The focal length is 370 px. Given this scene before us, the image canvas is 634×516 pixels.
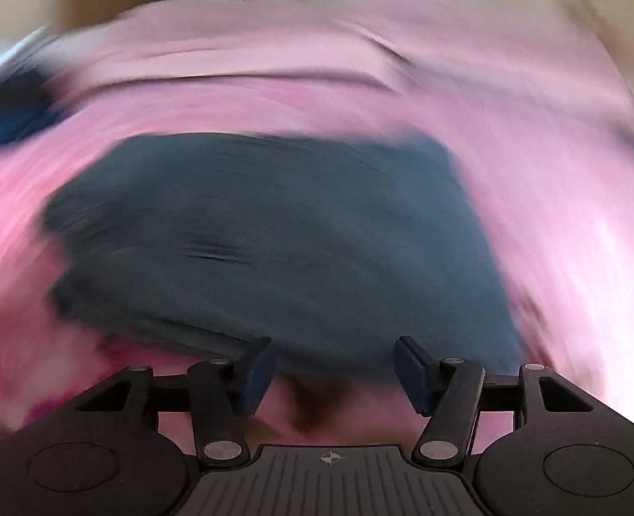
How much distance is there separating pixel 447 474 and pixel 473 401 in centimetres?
2.6

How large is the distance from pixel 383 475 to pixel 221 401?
4.0cm

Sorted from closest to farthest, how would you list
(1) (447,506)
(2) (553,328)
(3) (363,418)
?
(1) (447,506)
(3) (363,418)
(2) (553,328)

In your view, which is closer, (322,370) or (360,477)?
(360,477)

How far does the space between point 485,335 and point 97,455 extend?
0.766 feet

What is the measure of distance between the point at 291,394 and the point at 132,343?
0.108 m

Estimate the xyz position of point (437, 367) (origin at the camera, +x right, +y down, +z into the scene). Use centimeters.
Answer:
(3.4, 3.1, 9.7)

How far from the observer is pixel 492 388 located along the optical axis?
0.268ft

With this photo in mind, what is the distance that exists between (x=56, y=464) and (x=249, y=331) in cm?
17.4

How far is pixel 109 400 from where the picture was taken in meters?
0.074

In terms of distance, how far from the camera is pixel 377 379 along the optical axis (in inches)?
8.04

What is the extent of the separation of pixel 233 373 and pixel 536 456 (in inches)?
2.97

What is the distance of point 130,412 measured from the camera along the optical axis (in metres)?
0.067

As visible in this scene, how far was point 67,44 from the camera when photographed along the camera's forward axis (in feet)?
1.687

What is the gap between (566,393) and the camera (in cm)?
7.0

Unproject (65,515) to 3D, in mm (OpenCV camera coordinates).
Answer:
(-38, 38, 35)

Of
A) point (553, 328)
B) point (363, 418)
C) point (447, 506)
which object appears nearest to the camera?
point (447, 506)

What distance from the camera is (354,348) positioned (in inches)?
8.47

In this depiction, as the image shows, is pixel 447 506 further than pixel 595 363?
No

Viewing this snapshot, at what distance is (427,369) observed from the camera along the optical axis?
0.321 ft

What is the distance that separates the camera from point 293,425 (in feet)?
0.594

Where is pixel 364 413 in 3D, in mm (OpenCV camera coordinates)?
(26, 86, 189)

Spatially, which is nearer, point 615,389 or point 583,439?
point 583,439
